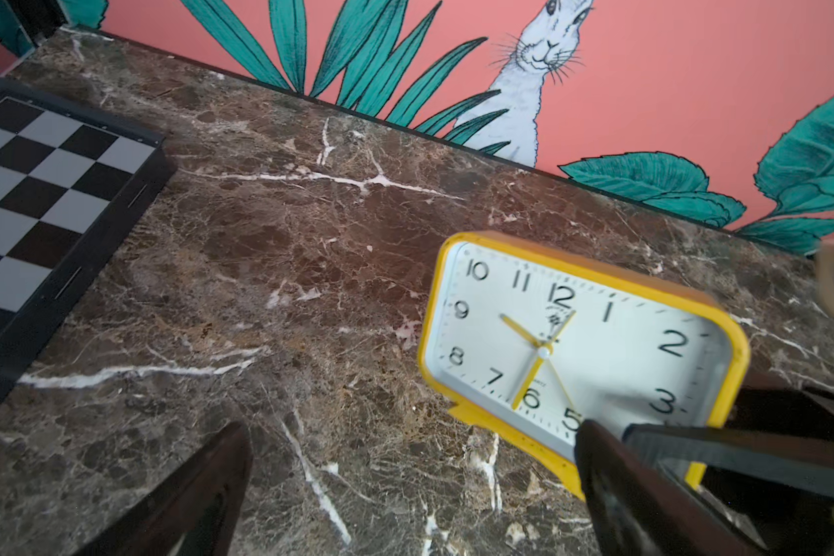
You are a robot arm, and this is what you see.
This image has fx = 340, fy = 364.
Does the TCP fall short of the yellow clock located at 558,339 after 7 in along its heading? no
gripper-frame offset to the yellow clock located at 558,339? right by 7.9 cm, down by 3.3 cm and forward by 7.6 cm
